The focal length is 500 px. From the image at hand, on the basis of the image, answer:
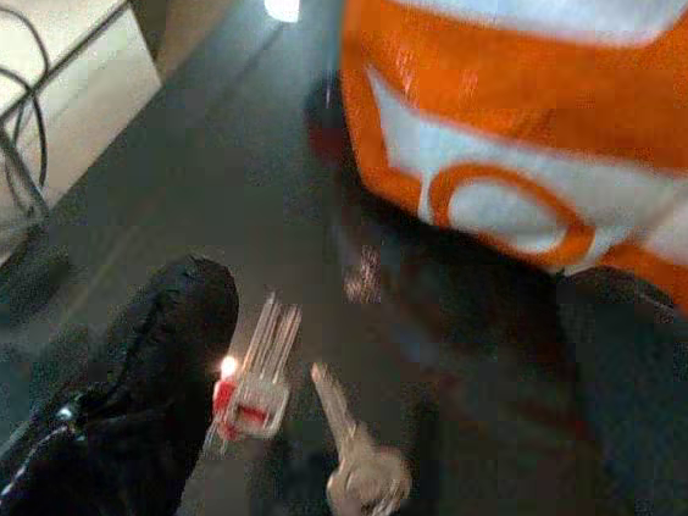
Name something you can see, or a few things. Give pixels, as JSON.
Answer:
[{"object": "red tag", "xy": [225, 394]}]

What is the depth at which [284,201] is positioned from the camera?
0.707ft

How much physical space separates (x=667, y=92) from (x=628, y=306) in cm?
6.1

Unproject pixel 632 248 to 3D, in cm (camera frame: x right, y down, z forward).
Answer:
(9.0, -0.3, 15.0)

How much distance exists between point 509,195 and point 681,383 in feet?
0.329

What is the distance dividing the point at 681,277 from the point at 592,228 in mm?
31

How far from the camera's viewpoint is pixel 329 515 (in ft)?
0.527

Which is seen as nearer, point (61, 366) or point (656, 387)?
point (656, 387)

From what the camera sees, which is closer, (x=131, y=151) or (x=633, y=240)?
(x=633, y=240)

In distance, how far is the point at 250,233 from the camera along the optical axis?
0.682 ft

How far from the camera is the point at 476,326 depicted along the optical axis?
193 millimetres

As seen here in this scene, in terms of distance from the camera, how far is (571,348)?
9.5 centimetres

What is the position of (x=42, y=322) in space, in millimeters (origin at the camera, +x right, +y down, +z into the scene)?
(-112, 24, 187)

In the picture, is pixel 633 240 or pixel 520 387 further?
pixel 520 387

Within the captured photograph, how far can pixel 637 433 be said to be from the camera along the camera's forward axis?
0.073m

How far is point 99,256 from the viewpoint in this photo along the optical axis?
200 millimetres

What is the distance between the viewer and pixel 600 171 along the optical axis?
0.435 feet

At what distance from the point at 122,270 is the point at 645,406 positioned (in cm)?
18.3
